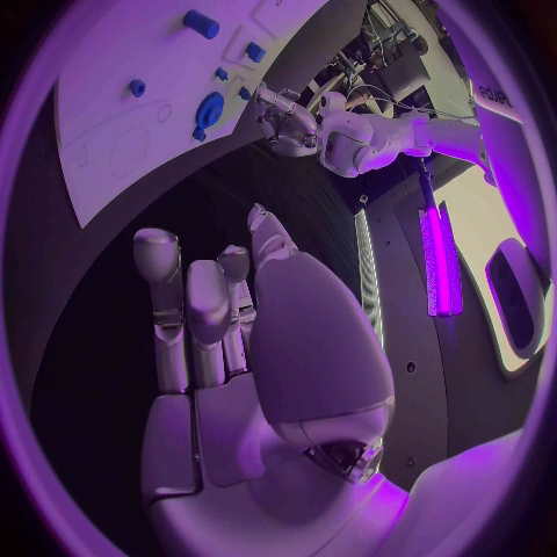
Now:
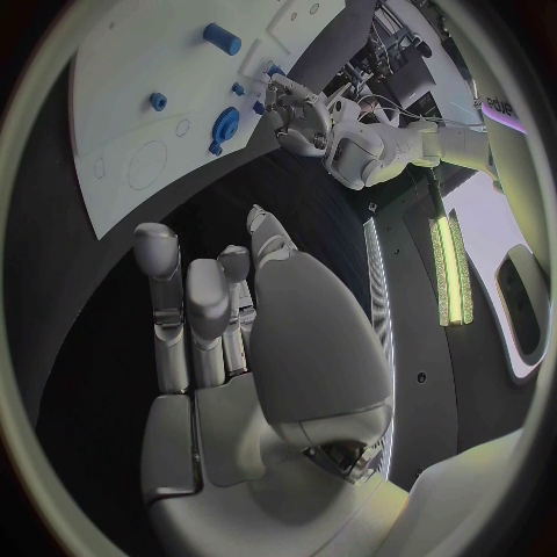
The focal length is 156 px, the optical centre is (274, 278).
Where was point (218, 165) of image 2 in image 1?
[203, 151]
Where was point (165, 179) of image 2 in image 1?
[148, 165]
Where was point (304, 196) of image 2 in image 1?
[294, 186]
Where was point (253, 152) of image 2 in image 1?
[240, 140]
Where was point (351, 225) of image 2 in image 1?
[342, 217]
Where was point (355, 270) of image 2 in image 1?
[346, 261]
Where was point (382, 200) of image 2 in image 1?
[373, 192]
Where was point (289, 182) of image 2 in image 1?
[279, 172]
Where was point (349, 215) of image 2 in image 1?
[341, 206]
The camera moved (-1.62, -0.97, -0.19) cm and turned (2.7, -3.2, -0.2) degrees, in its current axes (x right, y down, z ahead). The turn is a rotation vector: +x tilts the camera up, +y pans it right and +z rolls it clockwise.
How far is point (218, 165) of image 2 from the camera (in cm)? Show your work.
Match in image 1: (203, 151)
Lens distortion: too large to triangulate
Depth by eye ≈ 34.7 cm
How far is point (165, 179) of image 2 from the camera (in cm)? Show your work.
Match in image 1: (148, 165)
Lens distortion: too large to triangulate
Depth by eye ≈ 19.3 cm
